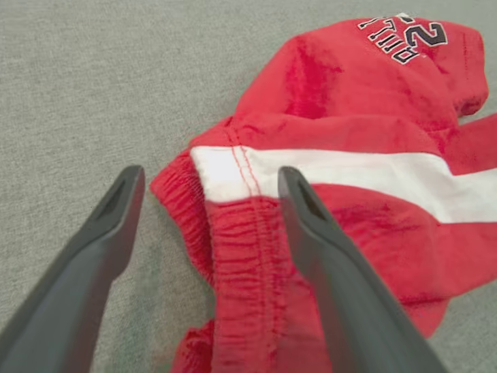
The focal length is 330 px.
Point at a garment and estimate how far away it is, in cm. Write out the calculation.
Location: (438, 189)
Opposite edges: (247, 89), (433, 330)
Size in pixels = √((433 - 247)² + (330 - 89)²) = 304 px
True size ≈ 14.7 cm
Depth = focal length · true size / size in pixels = 330 · 14.7 / 304 = 16.0 cm
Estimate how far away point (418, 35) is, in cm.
23.3
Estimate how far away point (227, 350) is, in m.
0.10
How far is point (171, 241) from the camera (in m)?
0.16
